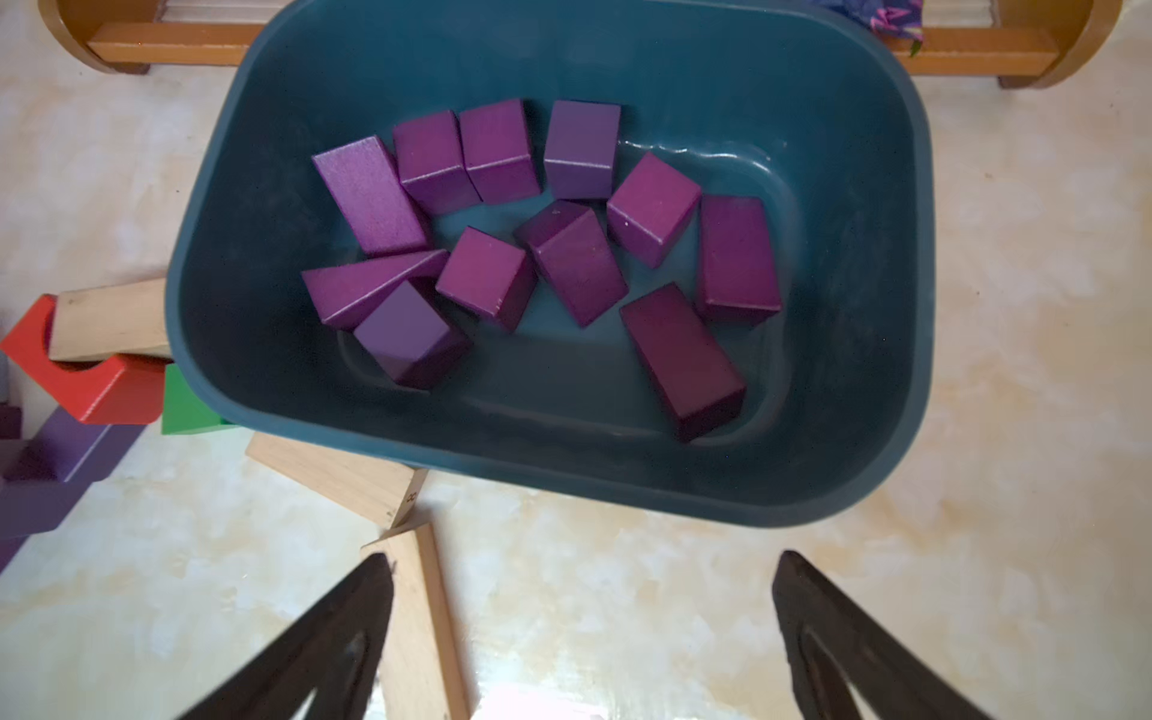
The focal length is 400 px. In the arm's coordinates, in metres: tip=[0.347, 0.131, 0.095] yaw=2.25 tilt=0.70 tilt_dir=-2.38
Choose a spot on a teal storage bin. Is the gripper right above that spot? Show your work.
Teal storage bin: pixel (561, 483)
Going straight down, the gripper lands at: (593, 518)
Offset right in the image ~ -0.007 m
Offset up in the image ~ 0.018 m
Image right, in the arm's axes = (cos(yaw), sin(yaw)) = (cos(2.25), sin(2.25)) = (-0.628, 0.778)
Image up, in the arm's axes = (-sin(yaw), cos(yaw)) = (-0.778, -0.628)
Move = offset right * image right + offset up * image up = -0.007 * (-0.628, 0.778) + 0.018 * (-0.778, -0.628) = (-0.010, -0.017) m
Goal = tip + move = (0.347, 0.131) + (-0.010, -0.017) = (0.337, 0.114) m
Distance to move = sqrt((-0.010)**2 + (-0.017)**2) = 0.01972 m
Lined up (within 0.02 m)? 0.01972 < 0.02, so yes
